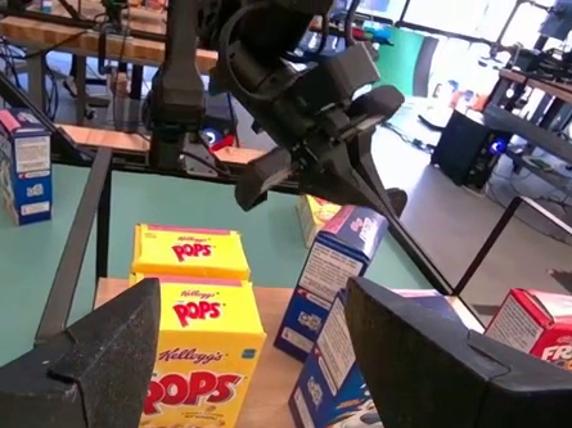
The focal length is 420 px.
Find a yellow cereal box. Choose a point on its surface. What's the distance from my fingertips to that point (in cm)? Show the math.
Where the fingertips would meet: at (264, 300), depth ~ 10.9 cm
Yellow cereal box: at (184, 251), depth ~ 25.6 cm
Forward = object depth - fingertip depth = 25.6 - 10.9 = 14.7 cm
Right of the fingertips ~ -3.5 cm
Down from the fingertips ~ -0.5 cm
Straight-line distance = sqrt(forward**2 + right**2 + down**2) = sqrt(14.7**2 + (-3.5)**2 + (-0.5)**2) = 15.1 cm
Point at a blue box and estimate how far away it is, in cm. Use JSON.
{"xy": [333, 409], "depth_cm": 26.3}
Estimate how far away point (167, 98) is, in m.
0.592
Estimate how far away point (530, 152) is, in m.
3.507
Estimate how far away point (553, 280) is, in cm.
231.2
